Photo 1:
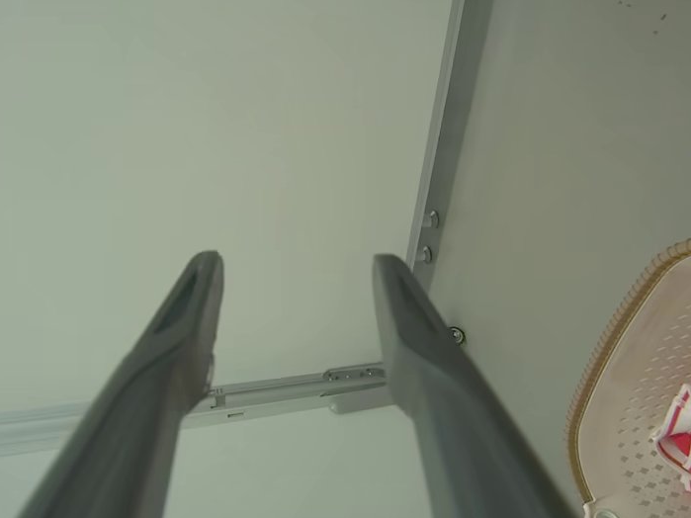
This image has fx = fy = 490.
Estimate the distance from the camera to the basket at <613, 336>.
~0.432m.

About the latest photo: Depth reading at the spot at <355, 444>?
~0.976m.

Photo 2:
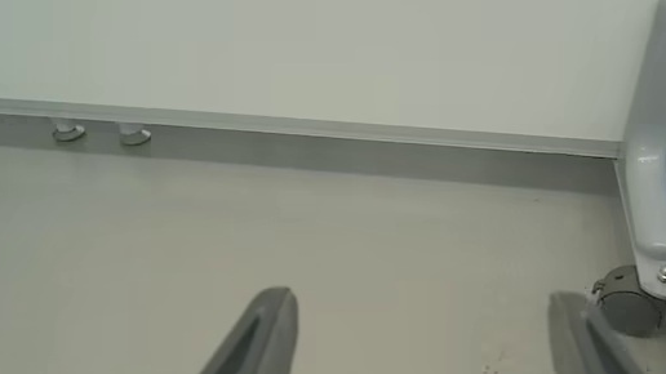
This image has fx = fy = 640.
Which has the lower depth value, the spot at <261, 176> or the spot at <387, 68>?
The spot at <387, 68>.

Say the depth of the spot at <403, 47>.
~0.623m.

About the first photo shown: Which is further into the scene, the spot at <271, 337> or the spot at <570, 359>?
The spot at <271, 337>.

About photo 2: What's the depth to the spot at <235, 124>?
~0.722m.

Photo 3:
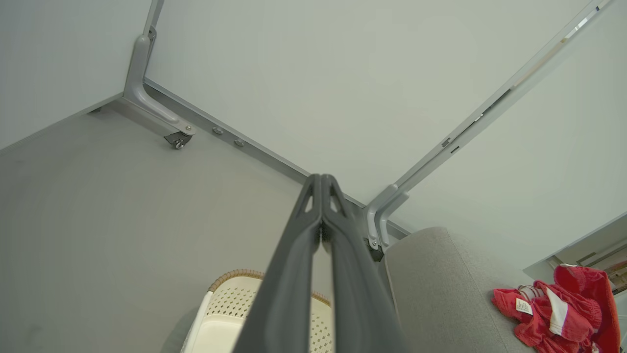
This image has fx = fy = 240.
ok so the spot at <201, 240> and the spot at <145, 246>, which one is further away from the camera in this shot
The spot at <201, 240>.

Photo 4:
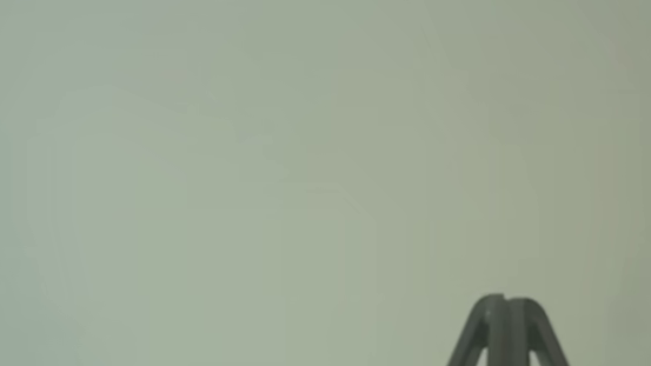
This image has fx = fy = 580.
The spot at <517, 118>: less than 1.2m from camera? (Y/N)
Y.

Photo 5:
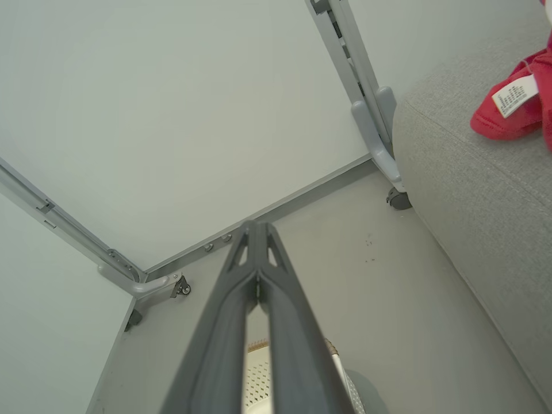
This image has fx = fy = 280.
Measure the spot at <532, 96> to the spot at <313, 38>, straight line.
~0.554m.

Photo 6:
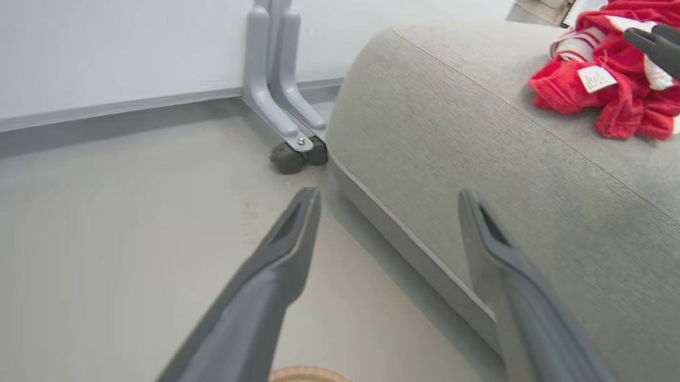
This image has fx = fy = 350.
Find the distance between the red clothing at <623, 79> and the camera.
~0.301m.

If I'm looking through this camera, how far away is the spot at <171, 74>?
~0.608m.

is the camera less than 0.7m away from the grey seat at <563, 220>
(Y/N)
Y.

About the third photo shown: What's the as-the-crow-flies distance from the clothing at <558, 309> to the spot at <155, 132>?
~1.079m.

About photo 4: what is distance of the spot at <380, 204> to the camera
~0.814m.

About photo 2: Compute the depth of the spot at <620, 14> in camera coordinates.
~0.554m.

